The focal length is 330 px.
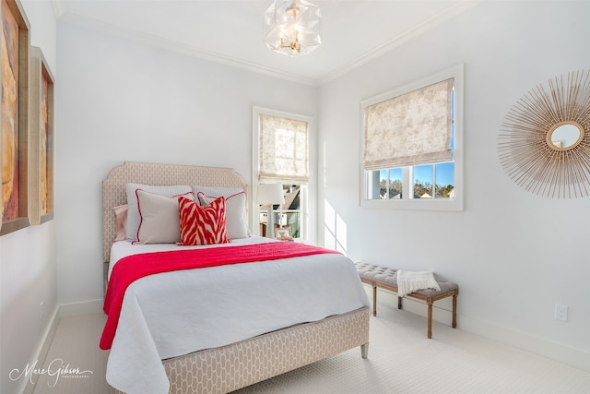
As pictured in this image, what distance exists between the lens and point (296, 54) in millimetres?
2539

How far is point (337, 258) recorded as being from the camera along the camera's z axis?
2221 millimetres

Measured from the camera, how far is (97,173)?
10.6 ft

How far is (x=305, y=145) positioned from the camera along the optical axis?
4.63m

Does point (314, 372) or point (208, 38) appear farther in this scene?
point (208, 38)

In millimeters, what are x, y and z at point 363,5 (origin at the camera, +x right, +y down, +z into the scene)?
(596, -1663, 2836)

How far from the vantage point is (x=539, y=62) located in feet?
7.87

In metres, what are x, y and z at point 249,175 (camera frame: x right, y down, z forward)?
(-0.58, -0.27, 4.16)

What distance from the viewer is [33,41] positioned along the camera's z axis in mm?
2092

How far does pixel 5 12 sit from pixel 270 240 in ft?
7.51

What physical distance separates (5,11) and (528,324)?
361 centimetres

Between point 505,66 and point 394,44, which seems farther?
point 394,44

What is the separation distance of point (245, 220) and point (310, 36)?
194 cm

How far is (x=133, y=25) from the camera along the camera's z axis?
324cm

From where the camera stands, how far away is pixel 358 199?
4.00 meters

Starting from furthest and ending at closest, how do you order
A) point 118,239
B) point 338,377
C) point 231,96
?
point 231,96 > point 118,239 > point 338,377

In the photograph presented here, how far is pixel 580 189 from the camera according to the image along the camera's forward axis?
2.18m

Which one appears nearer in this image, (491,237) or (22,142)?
(22,142)

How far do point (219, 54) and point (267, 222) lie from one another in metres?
2.07

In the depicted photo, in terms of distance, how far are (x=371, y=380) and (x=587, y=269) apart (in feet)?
5.27

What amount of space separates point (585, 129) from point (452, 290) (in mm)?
1513

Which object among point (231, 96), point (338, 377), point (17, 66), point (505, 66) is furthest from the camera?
point (231, 96)

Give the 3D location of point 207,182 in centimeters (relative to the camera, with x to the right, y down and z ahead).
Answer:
(-100, -17, 377)
